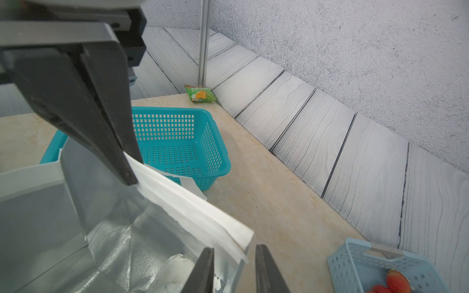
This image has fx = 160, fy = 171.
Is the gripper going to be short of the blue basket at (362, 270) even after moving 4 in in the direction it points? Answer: yes
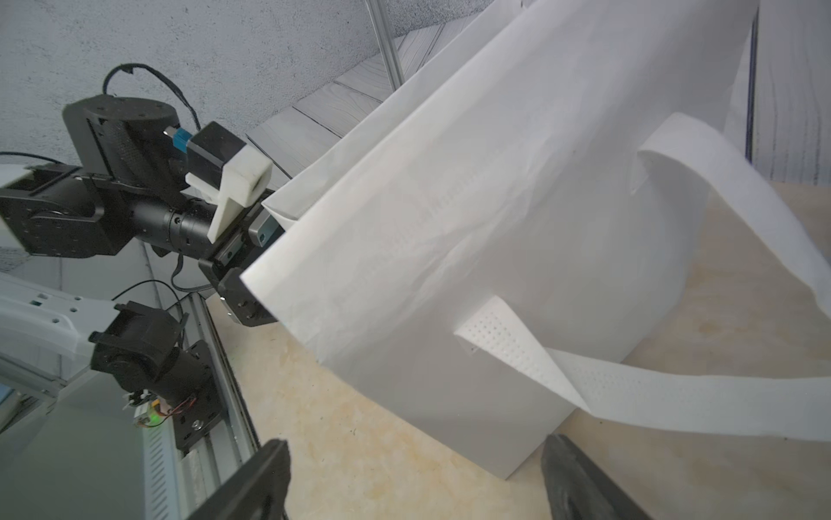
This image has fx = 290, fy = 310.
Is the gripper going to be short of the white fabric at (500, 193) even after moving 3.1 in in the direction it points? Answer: no
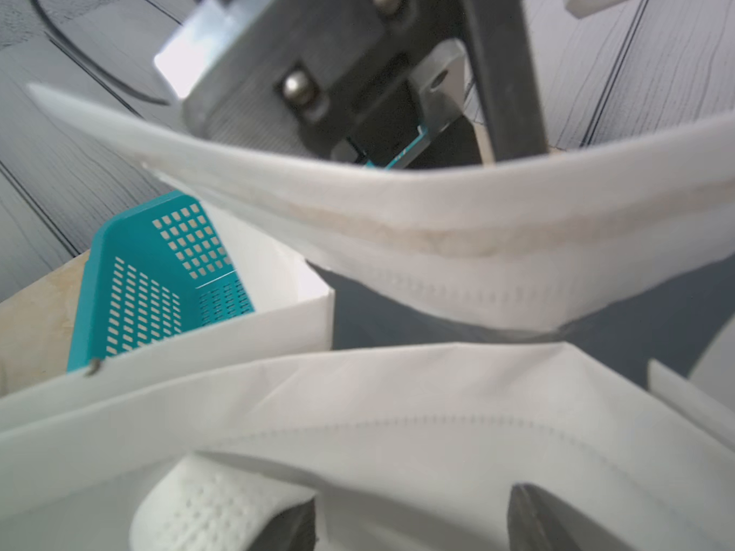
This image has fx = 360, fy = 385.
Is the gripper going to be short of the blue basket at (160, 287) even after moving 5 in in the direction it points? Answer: yes
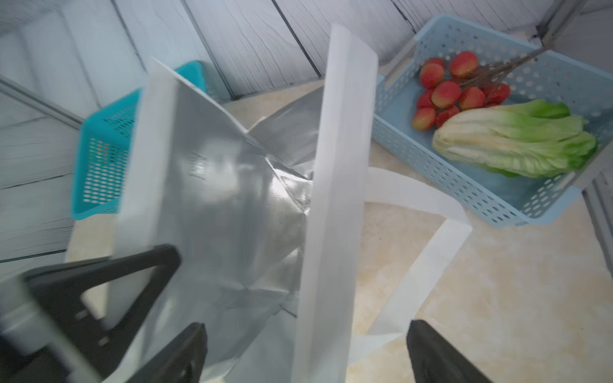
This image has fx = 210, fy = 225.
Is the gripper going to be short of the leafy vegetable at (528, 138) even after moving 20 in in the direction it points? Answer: no
